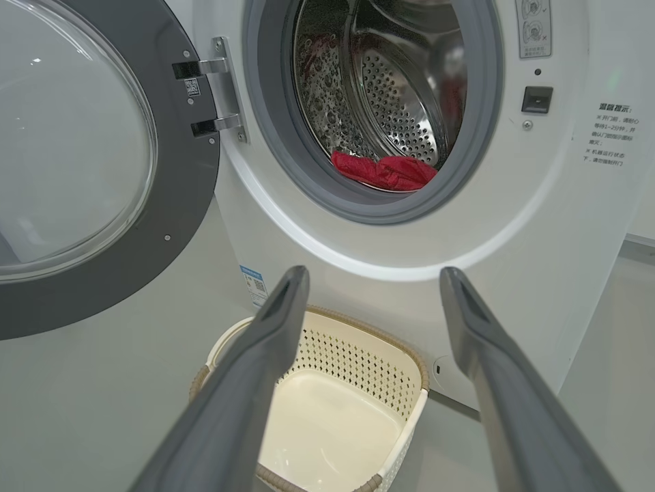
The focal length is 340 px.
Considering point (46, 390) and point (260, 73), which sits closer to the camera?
point (260, 73)

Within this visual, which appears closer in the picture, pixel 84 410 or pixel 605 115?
pixel 605 115

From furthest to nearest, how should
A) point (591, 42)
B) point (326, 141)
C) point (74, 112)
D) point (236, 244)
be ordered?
point (236, 244) > point (326, 141) > point (74, 112) > point (591, 42)

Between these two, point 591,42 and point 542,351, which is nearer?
point 591,42

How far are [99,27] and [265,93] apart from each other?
0.174 metres

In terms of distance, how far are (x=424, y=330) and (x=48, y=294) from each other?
17.19 inches

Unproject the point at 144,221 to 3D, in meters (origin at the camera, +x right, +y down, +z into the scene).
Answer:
(-0.216, -0.030, 0.419)

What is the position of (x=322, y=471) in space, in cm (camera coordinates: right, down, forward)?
(-0.6, 29.8, 44.6)

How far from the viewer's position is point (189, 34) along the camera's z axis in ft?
1.397

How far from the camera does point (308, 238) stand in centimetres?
51.0

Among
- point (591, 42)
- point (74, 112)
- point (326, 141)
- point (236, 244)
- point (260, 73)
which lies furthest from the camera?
point (236, 244)

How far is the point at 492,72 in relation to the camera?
261 mm

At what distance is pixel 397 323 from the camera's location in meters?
0.466

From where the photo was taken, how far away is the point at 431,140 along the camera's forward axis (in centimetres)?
68.2

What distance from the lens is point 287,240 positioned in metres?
0.519

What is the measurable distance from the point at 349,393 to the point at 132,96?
0.488 m

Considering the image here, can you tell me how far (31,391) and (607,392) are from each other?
98.4cm

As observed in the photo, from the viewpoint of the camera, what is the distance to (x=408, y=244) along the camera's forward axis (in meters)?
0.408

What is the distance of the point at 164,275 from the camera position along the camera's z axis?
90.2cm

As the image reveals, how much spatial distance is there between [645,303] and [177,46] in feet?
3.030

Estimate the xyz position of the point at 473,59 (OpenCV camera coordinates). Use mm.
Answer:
(120, -153, 263)

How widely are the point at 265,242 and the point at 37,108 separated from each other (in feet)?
1.020

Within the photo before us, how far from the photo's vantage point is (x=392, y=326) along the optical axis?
0.476 m
